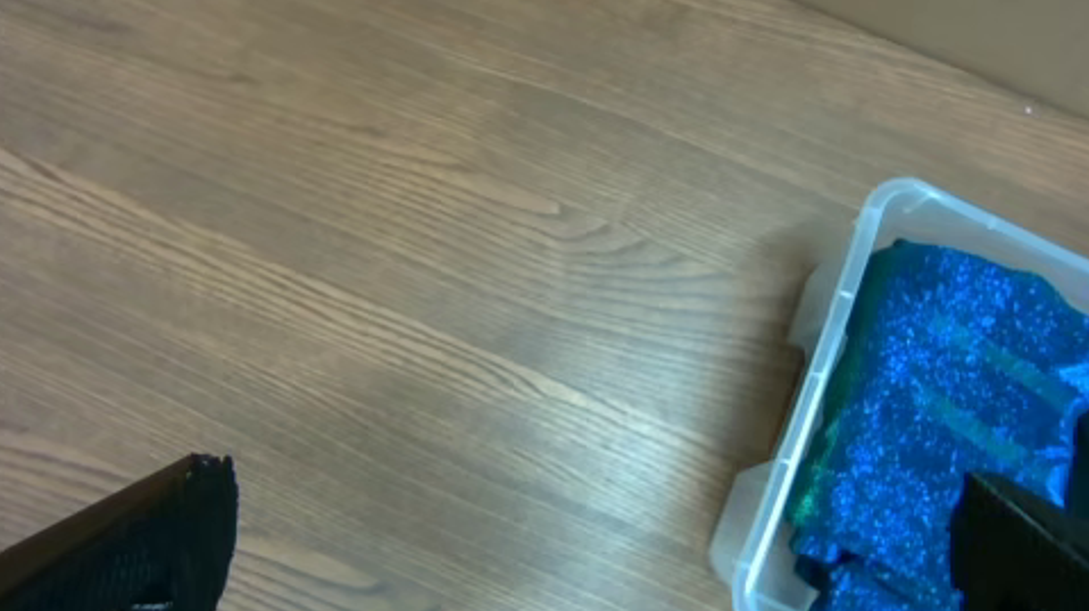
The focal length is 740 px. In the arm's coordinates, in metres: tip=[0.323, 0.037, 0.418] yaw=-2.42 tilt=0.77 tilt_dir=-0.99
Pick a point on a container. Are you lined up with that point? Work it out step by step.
Container: pixel (826, 319)
Going straight down, the gripper lands at: (505, 479)
Offset right in the image ≈ 0.178 m
Offset up in the image ≈ 0.090 m
Image right, in the arm's axes = (cos(yaw), sin(yaw)) = (cos(-2.42), sin(-2.42)) = (-0.751, -0.661)
Image up, in the arm's axes = (-sin(yaw), cos(yaw)) = (0.661, -0.751)
Move = offset right × image right + offset up × image up = 0.178 × (-0.751, -0.661) + 0.090 × (0.661, -0.751) = (-0.074, -0.185) m
Goal = tip + move = (0.323, 0.037) + (-0.074, -0.185) = (0.249, -0.148) m
Length of the move = √((-0.074)² + (-0.185)²) = 0.199 m
Lined up (within 0.02 m)? 0.199 ≥ 0.02, so no
